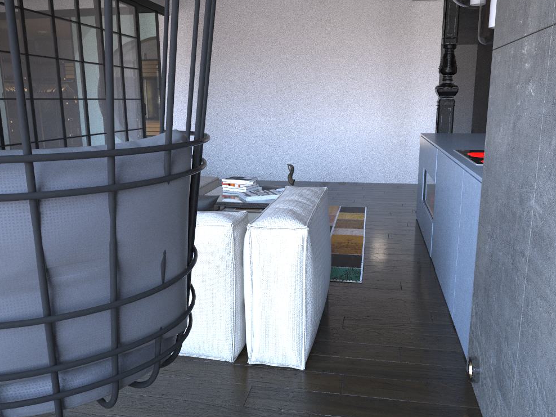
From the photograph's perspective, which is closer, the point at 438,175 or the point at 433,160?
the point at 438,175

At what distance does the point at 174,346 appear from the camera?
3.39ft

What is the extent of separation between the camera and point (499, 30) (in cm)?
181

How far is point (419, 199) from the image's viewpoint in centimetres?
471

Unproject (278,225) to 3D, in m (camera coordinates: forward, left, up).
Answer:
(2.10, 0.00, -0.07)

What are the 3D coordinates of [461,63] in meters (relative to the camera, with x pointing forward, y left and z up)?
(12.00, -4.39, 3.47)

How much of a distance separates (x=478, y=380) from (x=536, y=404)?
684 mm

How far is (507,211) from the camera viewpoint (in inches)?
63.7

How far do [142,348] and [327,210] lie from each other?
198 centimetres

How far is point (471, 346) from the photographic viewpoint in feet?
6.85

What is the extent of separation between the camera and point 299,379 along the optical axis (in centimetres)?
212

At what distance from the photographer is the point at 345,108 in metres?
7.00

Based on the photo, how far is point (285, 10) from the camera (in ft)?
22.6

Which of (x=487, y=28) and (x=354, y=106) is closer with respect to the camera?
(x=487, y=28)

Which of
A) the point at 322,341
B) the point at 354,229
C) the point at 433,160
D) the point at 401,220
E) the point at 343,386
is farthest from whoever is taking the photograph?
the point at 401,220

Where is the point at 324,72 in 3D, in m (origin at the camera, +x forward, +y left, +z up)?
(6.95, -0.65, 1.89)

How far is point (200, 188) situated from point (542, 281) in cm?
393

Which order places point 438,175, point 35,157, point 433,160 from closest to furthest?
point 35,157
point 438,175
point 433,160

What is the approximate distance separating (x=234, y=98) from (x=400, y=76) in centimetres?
234

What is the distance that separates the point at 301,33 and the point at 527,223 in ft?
19.8

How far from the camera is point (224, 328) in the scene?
7.32 feet

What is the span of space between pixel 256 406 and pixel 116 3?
5.27 metres

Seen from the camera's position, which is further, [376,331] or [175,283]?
[376,331]
